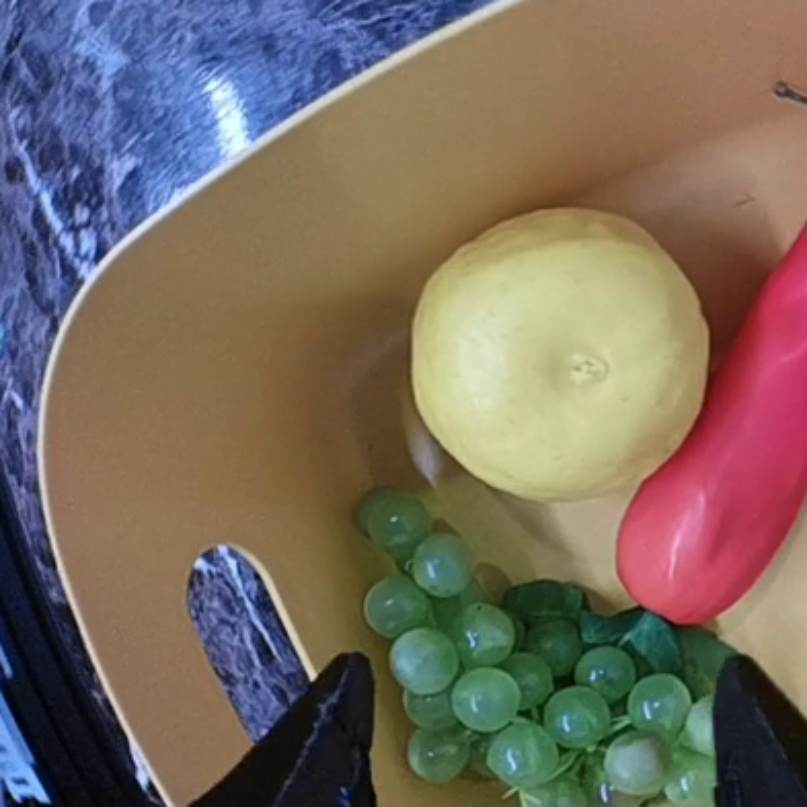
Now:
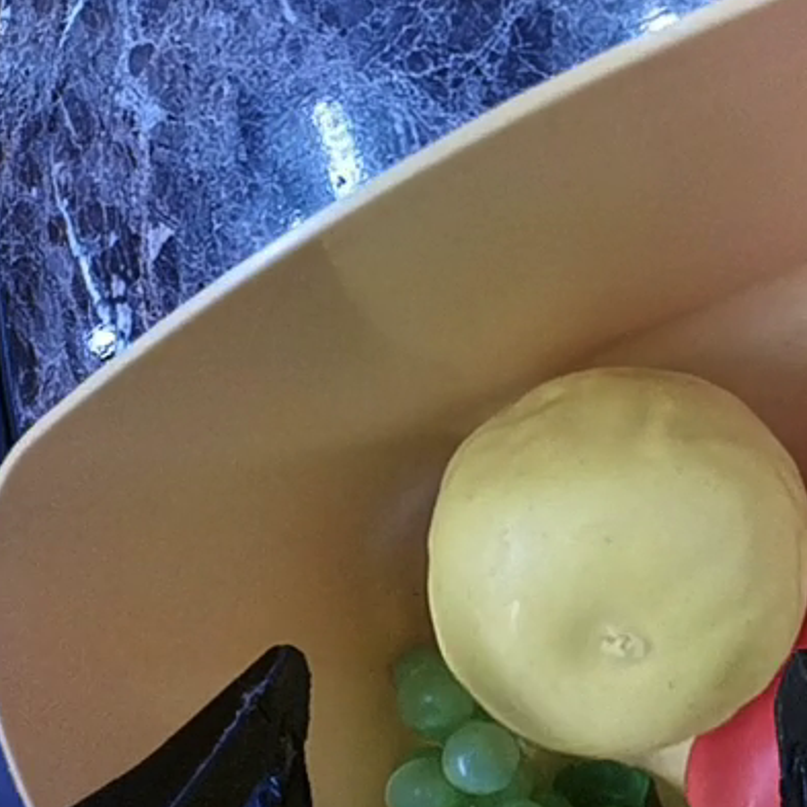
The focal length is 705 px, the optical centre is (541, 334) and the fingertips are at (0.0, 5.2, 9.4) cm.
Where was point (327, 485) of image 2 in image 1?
[308, 333]
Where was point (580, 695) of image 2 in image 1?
[556, 418]
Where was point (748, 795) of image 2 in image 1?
[674, 533]
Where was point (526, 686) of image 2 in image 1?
[511, 422]
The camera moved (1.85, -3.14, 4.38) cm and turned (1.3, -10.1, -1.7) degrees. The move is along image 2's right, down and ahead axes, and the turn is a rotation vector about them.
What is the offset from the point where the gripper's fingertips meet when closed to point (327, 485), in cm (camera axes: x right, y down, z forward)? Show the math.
Same point in image 1: (308, 333)
Lens distortion: small
Corrected for the turn = (308, 333) rotated by (-1.3, 10.1, 1.7) degrees = (439, 344)
Shift in y = 344 - 485 = -141 px
Pixels from centre = 344 - 334 = 10 px
Depth = (focal length × move down - pixels from centre × move ahead) / shift = (705 × (-3.14) - 10 × 4.38) / (-141) = (-2213.7 - 43.8) / (-141) = -2257.5 / (-141) = 16.0 cm
Right of the camera ≈ -5.1 cm
Down from the camera ≈ 3.6 cm
Offset = (right, down, depth) - fingertips = (-5.1, 3.6, 16.0) - (0.0, 5.2, 9.4) = (-5.1, -1.6, 6.6) cm
Between the fingers? no
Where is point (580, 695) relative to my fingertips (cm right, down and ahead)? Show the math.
Same point in image 1: (556, 418)
Lens distortion: too large to triangulate
Depth by eye ≈ 10.0 cm
Right of the camera ≈ 0.6 cm
Down from the camera ≈ 5.6 cm
Offset = (right, down, depth) - fingertips = (0.6, 5.6, 10.0) - (0.0, 5.2, 9.4) = (0.6, 0.4, 0.6) cm
Between the fingers? yes
